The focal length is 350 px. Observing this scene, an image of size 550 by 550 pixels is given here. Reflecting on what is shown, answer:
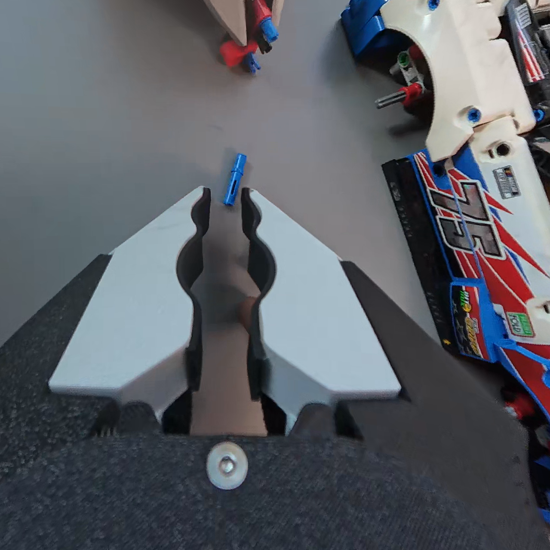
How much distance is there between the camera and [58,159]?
5.02 inches

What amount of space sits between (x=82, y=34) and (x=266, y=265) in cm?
13.2

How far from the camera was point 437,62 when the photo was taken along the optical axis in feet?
0.443

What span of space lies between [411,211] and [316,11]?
0.112 m

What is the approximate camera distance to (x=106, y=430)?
0.202 feet

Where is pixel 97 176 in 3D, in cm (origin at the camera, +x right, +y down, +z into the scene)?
(-7.5, -4.2, 13.3)

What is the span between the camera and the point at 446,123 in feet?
0.468

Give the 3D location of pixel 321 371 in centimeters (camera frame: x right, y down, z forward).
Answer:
(0.8, 1.7, 7.2)

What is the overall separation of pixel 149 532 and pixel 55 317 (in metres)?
0.047

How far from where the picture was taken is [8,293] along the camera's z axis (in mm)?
125

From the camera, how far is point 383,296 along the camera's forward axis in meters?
0.089

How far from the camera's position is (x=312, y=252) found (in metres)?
0.100

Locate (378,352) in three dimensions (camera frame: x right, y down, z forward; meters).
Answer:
(0.020, 0.014, 0.077)

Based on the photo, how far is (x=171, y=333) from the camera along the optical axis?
0.074m

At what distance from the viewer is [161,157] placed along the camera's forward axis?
14.1 cm

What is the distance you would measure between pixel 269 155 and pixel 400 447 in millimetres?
128
